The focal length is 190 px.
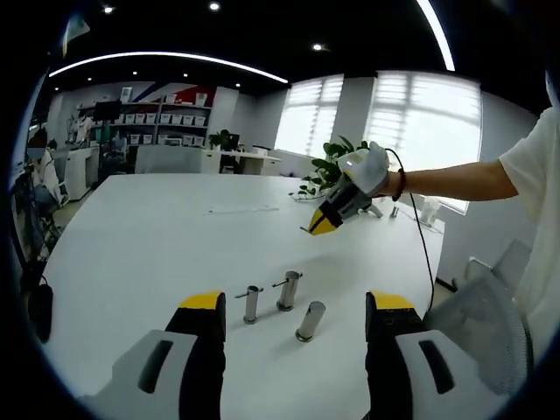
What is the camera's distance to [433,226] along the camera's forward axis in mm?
1089

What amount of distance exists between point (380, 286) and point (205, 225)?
0.45m

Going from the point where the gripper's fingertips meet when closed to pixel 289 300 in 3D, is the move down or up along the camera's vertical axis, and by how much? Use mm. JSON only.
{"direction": "down", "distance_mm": 68}

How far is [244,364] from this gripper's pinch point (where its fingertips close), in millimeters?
134

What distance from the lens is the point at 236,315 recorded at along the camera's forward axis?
0.732 feet

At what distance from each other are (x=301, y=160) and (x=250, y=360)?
12.010 ft

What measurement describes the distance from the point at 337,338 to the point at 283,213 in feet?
1.61

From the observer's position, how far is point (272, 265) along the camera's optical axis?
35.8cm

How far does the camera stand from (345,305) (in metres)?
0.28

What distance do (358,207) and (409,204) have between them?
7.511ft

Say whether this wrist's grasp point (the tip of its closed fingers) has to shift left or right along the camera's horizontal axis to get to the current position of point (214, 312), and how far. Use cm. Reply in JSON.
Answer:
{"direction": "left", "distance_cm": 4.3}

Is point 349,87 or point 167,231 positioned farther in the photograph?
point 349,87

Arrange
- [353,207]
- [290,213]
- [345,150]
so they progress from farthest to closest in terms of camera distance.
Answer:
[345,150] > [290,213] > [353,207]

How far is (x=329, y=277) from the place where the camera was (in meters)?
0.36

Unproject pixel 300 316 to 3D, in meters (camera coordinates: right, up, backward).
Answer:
(0.012, -0.154, -0.249)

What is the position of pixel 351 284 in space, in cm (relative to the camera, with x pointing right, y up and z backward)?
(11.8, -14.4, -34.4)

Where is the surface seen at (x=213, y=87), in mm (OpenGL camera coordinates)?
(-2267, 3647, -4070)

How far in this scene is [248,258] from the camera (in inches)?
14.23

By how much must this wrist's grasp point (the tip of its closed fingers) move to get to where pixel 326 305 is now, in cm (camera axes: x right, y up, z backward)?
(5.3, -9.5, -16.4)

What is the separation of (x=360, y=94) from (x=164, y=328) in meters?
3.34

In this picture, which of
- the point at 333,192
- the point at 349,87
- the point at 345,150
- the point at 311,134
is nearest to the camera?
the point at 333,192

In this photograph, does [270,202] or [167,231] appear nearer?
[167,231]

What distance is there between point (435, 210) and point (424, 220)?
0.414 ft

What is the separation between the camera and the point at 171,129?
146.60 inches

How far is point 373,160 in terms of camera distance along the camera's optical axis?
0.25 metres

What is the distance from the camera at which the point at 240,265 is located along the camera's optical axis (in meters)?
0.33

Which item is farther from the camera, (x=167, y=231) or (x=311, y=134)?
(x=311, y=134)
